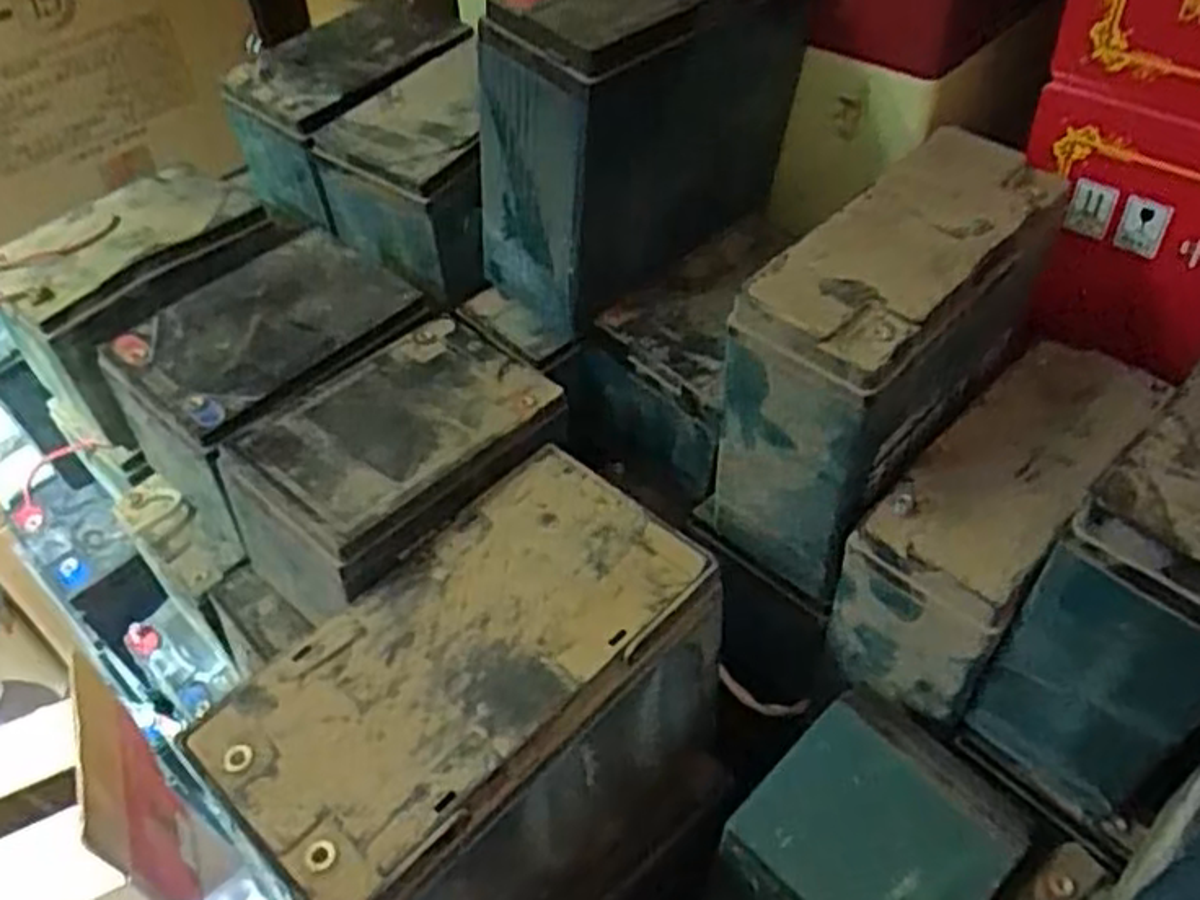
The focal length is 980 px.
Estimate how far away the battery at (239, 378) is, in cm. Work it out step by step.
Edges: (399, 276), (207, 532)
Real span ≈ 18.4 cm
Apparent span = √((399 − 207)² + (532 − 276)²) = 320 px
Depth = focal length × real span / apparent span = 980 × 18.4 / 320 = 56.4 cm
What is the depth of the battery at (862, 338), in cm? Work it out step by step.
Edges: (1000, 145), (720, 538)
Real span ≈ 24.6 cm
Apparent span = √((1000 − 720)² + (538 − 145)²) = 483 px
Depth = focal length × real span / apparent span = 980 × 24.6 / 483 = 49.9 cm
